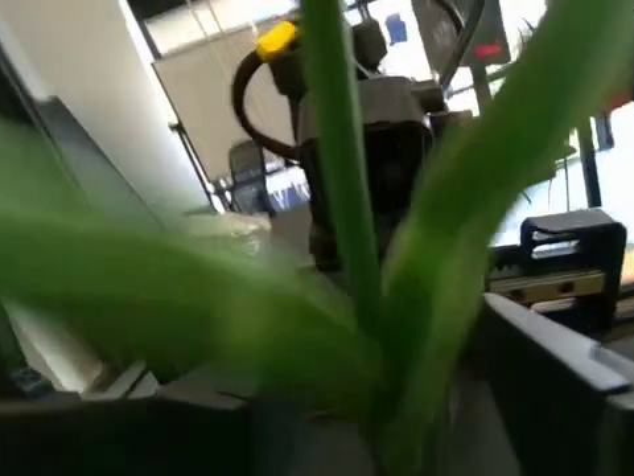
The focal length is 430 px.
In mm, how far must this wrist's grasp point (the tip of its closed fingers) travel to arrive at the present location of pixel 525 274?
92

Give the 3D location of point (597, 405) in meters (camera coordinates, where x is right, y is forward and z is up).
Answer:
(0.041, 0.058, -0.024)

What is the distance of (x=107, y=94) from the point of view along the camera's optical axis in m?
3.470

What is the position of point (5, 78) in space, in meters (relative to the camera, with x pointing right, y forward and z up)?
(-0.343, 0.517, 0.177)

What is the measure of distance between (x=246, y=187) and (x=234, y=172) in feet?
0.543

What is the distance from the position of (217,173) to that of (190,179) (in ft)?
0.773

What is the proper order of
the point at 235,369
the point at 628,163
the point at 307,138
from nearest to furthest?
the point at 235,369 → the point at 307,138 → the point at 628,163

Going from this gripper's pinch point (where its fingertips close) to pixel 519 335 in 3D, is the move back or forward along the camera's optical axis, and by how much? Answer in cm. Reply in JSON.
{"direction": "back", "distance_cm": 2.8}

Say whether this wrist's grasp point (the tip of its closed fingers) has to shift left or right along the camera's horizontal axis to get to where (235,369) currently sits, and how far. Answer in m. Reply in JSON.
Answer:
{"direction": "left", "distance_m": 0.036}

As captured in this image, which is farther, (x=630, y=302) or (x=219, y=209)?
(x=219, y=209)

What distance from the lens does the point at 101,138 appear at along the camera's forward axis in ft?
11.660

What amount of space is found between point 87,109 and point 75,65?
316mm

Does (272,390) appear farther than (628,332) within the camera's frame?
No

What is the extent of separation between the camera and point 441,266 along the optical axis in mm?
90

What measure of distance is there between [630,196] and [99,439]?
11.074 ft

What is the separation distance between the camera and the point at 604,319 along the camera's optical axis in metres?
0.169

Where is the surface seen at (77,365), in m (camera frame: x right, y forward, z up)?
(-1.672, 3.211, -0.898)

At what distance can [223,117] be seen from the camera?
339.0cm

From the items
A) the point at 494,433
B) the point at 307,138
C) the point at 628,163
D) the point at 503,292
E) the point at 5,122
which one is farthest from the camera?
the point at 628,163

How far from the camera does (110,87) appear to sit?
345.8 cm

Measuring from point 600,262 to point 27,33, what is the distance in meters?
4.173

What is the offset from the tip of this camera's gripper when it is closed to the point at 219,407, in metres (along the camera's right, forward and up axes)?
(-0.035, -0.053, -0.002)

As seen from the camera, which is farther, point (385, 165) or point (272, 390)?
point (385, 165)

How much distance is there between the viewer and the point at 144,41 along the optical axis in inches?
135.27

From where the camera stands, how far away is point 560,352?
0.227ft

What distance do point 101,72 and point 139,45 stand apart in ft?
1.170

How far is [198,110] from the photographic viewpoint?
11.154 ft
